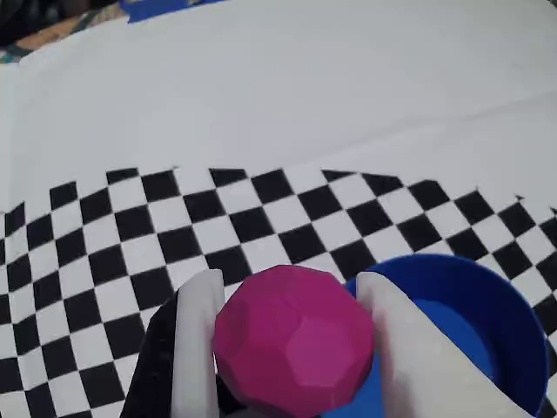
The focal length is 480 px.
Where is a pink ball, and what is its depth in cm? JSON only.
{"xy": [292, 343], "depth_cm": 8.2}
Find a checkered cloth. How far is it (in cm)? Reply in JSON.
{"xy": [97, 250], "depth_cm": 22.5}
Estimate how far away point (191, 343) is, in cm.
8.6
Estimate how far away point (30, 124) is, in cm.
28.7
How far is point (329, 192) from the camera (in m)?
0.27
